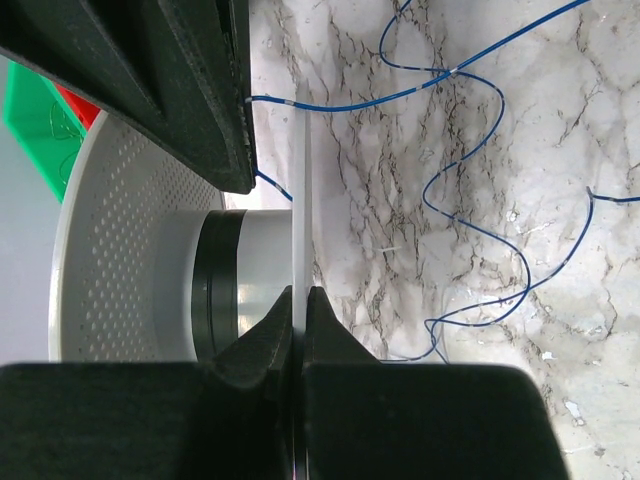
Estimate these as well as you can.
pixel <37, 141> range from camera	44 centimeters
Euclidean pixel <347, 347>–pixel <49, 173>	47 centimeters
pixel <69, 82> z distance from camera	11 centimeters
pixel <493, 148> depth	25 centimeters
depth of pixel <17, 29>	10 centimeters
camera-to-pixel <347, 347> distance	9 centimeters
pixel <49, 173> depth	43 centimeters
